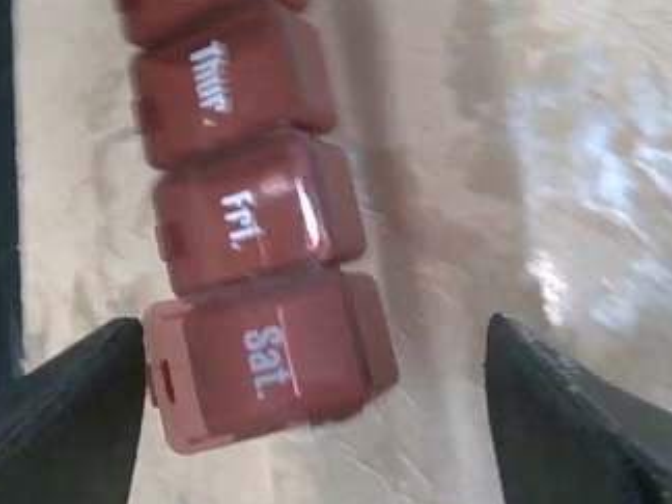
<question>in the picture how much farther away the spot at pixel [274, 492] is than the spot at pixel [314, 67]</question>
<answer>6.3 cm behind.</answer>
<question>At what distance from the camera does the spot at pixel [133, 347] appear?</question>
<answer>Approximately 13.7 cm.</answer>
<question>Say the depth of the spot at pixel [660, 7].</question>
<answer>Around 18.8 cm.</answer>
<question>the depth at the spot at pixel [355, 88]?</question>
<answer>It's about 22.9 cm away.</answer>
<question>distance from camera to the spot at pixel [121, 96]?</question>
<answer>Around 27.7 cm.</answer>
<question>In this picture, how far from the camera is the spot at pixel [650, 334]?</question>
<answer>I'd estimate 18.5 cm.</answer>
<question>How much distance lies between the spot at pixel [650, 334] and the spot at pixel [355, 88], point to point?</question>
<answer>About 10.2 cm.</answer>
